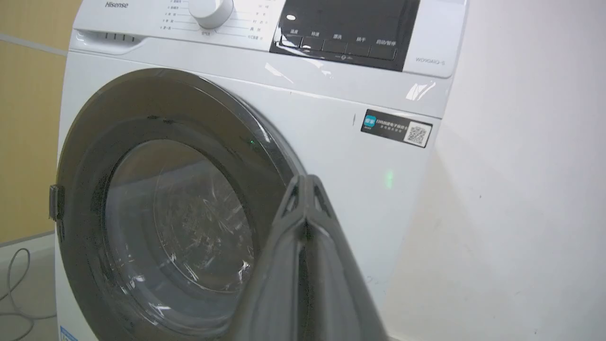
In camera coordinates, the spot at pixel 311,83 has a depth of 10 in.
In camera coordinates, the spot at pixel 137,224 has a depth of 15 in.
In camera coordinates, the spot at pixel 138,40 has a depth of 12 in.
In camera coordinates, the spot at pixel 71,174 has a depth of 14 in.
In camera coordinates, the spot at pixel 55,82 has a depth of 16 in.
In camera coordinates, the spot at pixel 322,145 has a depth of 10 in.
